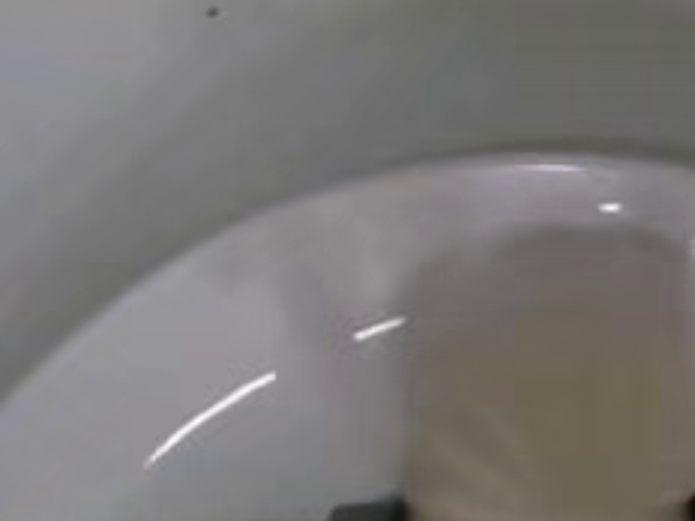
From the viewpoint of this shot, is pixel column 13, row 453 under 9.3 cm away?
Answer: No.
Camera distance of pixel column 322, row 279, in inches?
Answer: 9.0 in.
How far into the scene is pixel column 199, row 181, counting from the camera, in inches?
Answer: 9.9 in.
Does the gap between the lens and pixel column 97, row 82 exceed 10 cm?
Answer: Yes.
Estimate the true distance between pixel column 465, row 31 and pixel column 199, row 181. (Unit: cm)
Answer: 7.5 cm.
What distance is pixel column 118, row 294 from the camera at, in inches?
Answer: 8.9 in.
